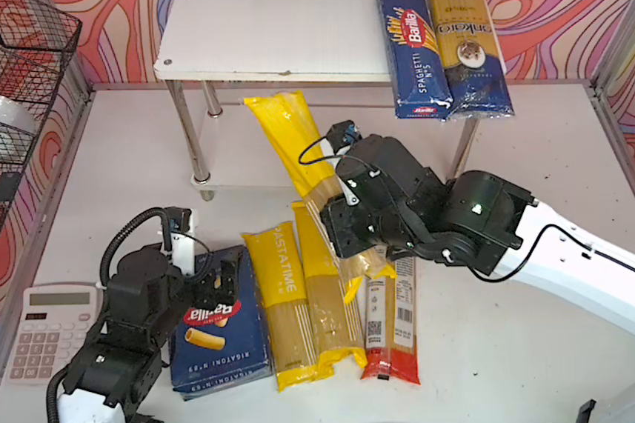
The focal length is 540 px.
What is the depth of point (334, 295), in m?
0.891
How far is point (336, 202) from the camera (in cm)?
61.2
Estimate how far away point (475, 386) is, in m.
0.834
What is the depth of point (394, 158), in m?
0.496
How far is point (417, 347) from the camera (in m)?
0.863
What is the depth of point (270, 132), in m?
0.725
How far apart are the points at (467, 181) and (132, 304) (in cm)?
37.8
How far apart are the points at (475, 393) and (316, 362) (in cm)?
24.9
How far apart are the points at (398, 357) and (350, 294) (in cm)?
23.6
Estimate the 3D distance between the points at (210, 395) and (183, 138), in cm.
39.8
